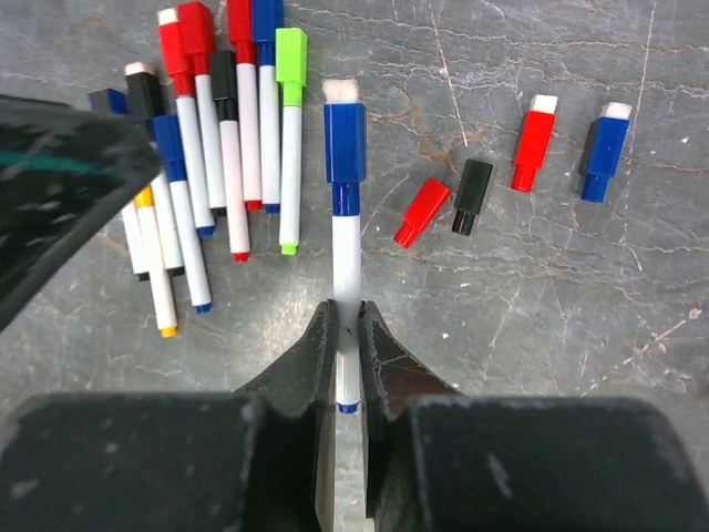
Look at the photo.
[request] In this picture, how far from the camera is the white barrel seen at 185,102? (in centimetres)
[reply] 21.9 cm
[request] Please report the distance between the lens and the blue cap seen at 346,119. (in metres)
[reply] 0.124 m
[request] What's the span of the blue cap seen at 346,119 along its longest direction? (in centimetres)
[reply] 3.3 cm
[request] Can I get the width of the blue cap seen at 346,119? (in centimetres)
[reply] 1.2 cm
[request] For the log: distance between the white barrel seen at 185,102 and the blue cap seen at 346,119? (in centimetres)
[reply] 13.3 cm
